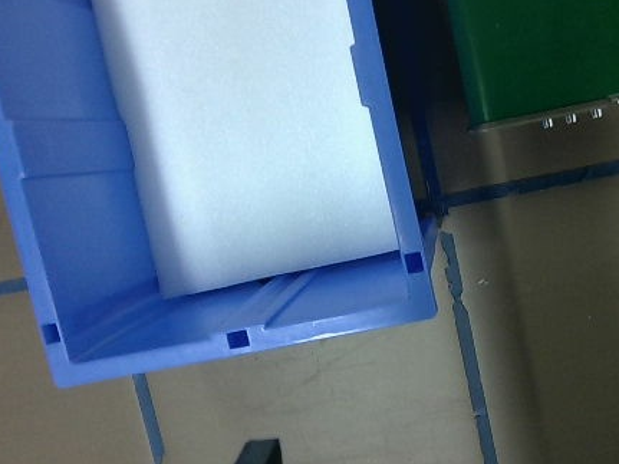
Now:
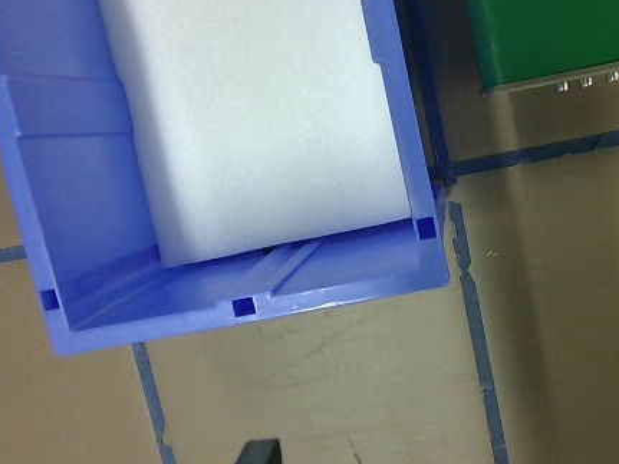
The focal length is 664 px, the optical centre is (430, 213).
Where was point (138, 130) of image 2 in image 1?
[139, 166]
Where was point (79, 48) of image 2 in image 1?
[83, 89]
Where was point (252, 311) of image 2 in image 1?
[246, 343]
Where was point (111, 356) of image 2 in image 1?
[111, 388]
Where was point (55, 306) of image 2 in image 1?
[56, 340]
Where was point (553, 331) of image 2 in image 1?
[544, 357]
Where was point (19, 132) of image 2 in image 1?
[23, 174]
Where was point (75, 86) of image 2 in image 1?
[78, 127]
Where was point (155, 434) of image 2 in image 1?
[154, 461]
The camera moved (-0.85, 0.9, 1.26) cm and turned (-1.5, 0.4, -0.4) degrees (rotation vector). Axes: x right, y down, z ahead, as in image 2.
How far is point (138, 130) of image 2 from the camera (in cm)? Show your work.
In image 1: (139, 166)
Lens distortion: small
Without the rotation = (139, 166) rotated by (1.5, -0.4, 0.4) degrees = (133, 146)
Parallax in y = 146 - 130 = 16 px
Pixels from centre = 146 - 213 = -67 px
Depth = (focal length * move down - pixels from centre * move ahead) / parallax = (664 * 0.9 - (-67) * 1.26) / 16 = (597.6 - (-84.42)) / 16 = 682.02 / 16 = 42.6 cm
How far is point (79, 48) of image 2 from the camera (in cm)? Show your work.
In image 1: (83, 89)
Lens distortion: small
Without the rotation = (83, 89) rotated by (1.5, -0.4, 0.4) degrees = (76, 68)
Parallax in y = 68 - 48 = 20 px
Pixels from centre = 68 - 213 = -145 px
Depth = (focal length * move down - pixels from centre * move ahead) / parallax = (664 * 0.9 - (-145) * 1.26) / 20 = (597.6 - (-182.7)) / 20 = 780.3 / 20 = 39.0 cm
